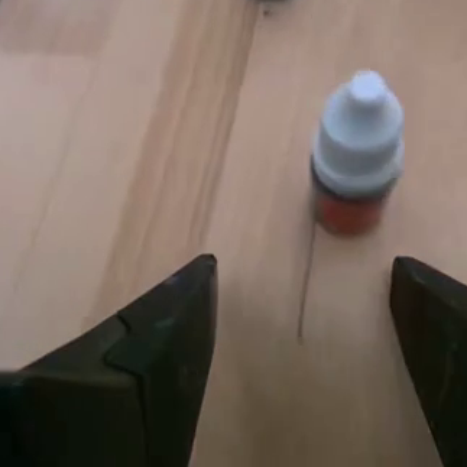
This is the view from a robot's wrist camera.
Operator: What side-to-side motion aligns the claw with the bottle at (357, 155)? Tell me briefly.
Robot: From here, 0.6 centimetres to the right.
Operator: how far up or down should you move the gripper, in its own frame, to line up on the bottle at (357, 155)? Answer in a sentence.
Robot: Moving 3.5 centimetres up aligns it.
